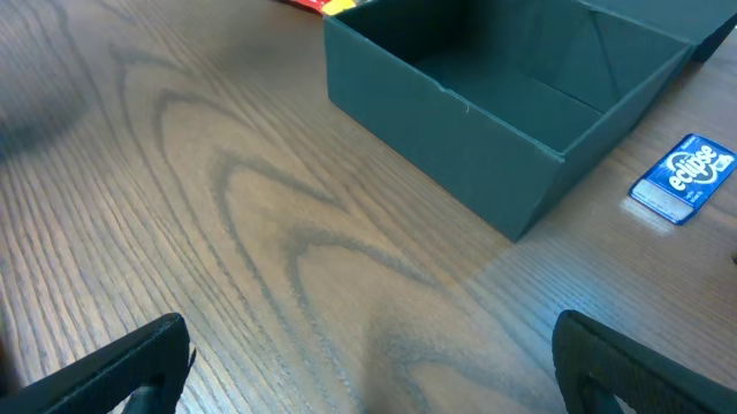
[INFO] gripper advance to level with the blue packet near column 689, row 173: 18.0 centimeters
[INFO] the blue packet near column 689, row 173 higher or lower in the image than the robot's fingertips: higher
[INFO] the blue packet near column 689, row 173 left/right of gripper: right
